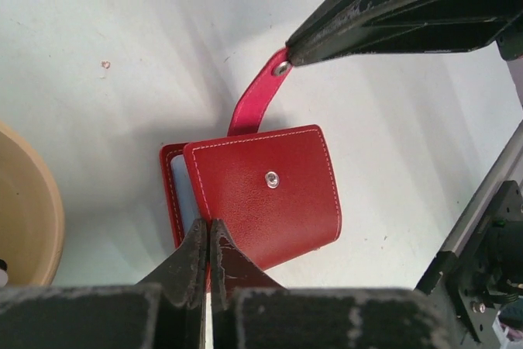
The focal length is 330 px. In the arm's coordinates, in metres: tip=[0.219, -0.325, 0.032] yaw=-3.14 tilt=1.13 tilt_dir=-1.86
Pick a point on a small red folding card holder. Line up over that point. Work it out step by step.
Small red folding card holder: at (260, 174)
Going straight down, the gripper lands at: (182, 229)
Error right in the image ≈ 0.030 m
Error up in the image ≈ 0.027 m
Image right, in the arm's axes = (cos(yaw), sin(yaw)) = (cos(-3.14), sin(-3.14)) = (-1.000, -0.002)
Image up, in the arm's axes = (-sin(yaw), cos(yaw)) = (0.002, -1.000)
Move = error right * image right + error up * image up = 0.030 * (-1.000, -0.002) + 0.027 * (0.002, -1.000) = (-0.030, -0.027) m
New position = tip + move = (0.219, -0.325) + (-0.030, -0.027) = (0.189, -0.352) m
Length of the move = sqrt((-0.030)^2 + (-0.027)^2) = 0.040 m
Lined up already (within 0.02 m)? 0.040 >= 0.02, so no
